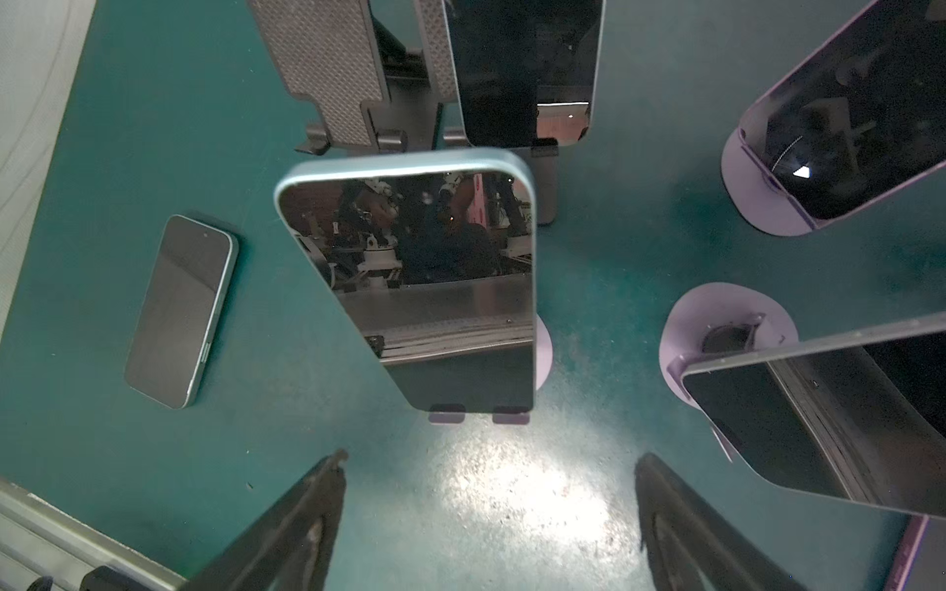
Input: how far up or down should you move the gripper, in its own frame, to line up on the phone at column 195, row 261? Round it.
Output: down: 0.02 meters
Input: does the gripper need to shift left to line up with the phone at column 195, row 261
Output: yes
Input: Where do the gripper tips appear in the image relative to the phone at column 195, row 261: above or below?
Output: below
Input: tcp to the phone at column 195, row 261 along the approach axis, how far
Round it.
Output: 0.20 meters
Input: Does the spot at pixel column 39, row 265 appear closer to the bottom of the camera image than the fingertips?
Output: no
